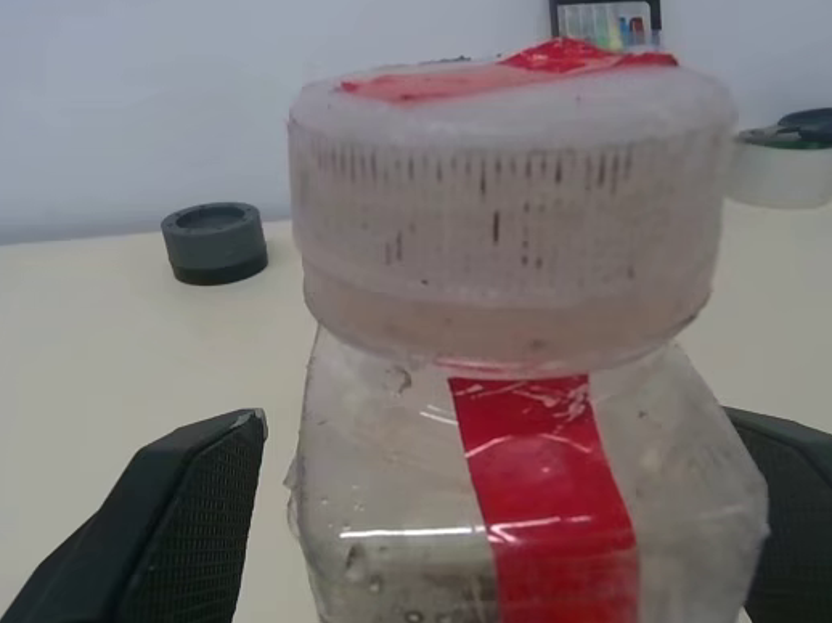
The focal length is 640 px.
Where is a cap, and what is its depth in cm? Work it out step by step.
Pixel: (214, 240)
Edge pixels: (169, 254), (263, 233)
Size in pixels = √((263 - 169)² + (254 - 233)²) = 96 px
Actual size ≈ 6.1 cm
Depth = focal length · actual size / size in pixels = 640 · 6.1 / 96 = 40.7 cm
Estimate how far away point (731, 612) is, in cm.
7.3
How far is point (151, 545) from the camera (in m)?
0.06
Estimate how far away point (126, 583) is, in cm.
5.8
